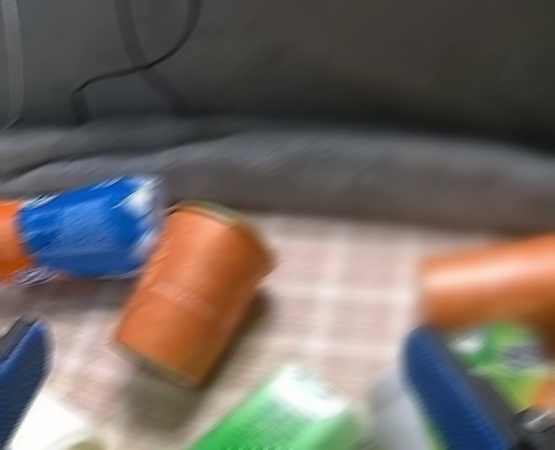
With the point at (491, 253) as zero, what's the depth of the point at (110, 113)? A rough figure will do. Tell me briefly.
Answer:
0.14 m farther.
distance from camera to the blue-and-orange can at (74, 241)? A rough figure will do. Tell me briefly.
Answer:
0.25 m from the camera.
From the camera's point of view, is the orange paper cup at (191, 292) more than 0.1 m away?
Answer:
yes
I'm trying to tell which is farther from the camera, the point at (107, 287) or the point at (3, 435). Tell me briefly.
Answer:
The point at (107, 287), by depth.
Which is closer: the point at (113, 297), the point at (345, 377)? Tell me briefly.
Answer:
The point at (345, 377) is the nearer one.
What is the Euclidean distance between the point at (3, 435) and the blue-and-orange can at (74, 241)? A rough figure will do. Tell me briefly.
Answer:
Best guess: 0.19 m.
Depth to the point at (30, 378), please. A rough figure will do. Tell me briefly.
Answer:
I'd say 0.09 m.
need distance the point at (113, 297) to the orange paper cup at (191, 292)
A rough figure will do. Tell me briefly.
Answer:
0.10 m
